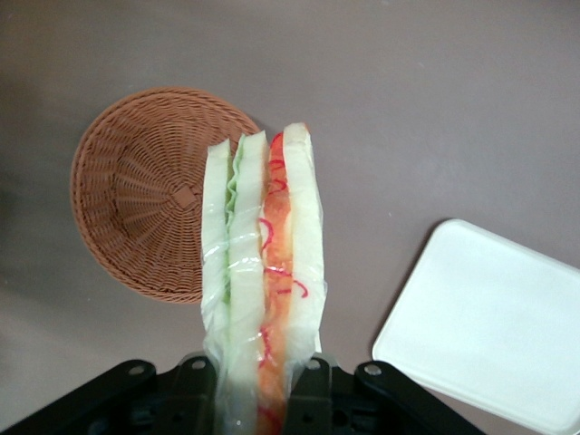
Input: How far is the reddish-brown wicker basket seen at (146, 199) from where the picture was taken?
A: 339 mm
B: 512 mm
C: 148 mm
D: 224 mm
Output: B: 512 mm
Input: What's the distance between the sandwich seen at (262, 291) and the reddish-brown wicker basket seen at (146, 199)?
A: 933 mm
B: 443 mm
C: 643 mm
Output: B: 443 mm
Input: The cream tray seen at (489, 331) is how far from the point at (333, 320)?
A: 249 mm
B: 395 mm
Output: A: 249 mm
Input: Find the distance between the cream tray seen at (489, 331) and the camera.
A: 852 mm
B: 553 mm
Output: B: 553 mm
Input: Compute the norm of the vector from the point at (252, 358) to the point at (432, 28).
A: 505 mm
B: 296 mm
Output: A: 505 mm
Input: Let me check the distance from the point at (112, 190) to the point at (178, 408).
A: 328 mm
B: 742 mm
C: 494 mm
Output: C: 494 mm
